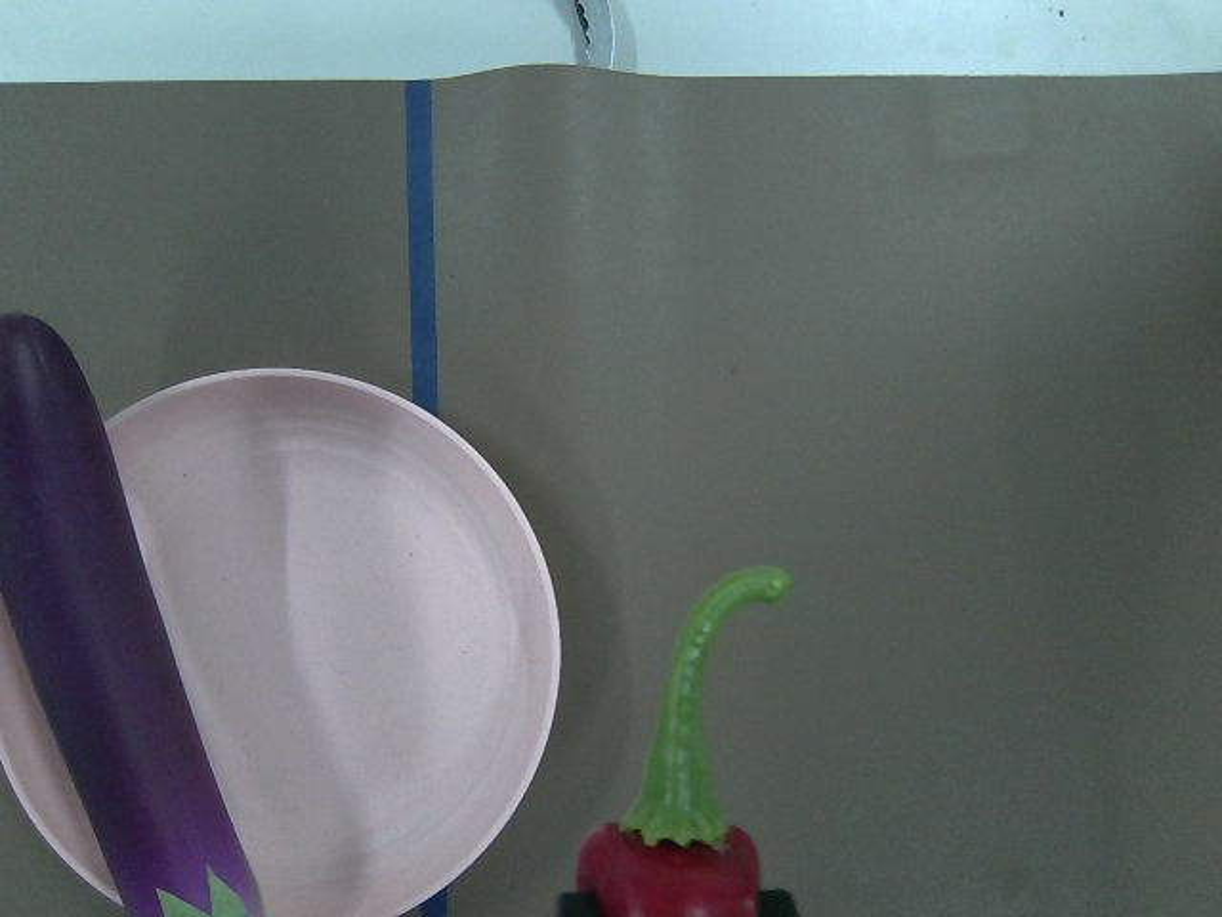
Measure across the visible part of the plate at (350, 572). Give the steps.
Actual size ≈ 18.9 cm
Edge pixels: (284, 371), (447, 882)
Size in the image = √((447 - 284)² + (882 - 371)²) = 536 px
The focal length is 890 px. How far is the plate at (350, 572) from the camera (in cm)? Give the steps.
Distance from the camera = focal length · actual size / size in the image = 890 · 18.9 / 536 = 31.4 cm
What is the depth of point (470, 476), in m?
0.322
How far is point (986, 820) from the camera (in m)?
0.344
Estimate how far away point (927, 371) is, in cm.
34.9
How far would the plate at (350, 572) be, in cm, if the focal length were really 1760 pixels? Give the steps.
Distance from the camera = focal length · actual size / size in the image = 1760 · 18.9 / 536 = 62.1 cm
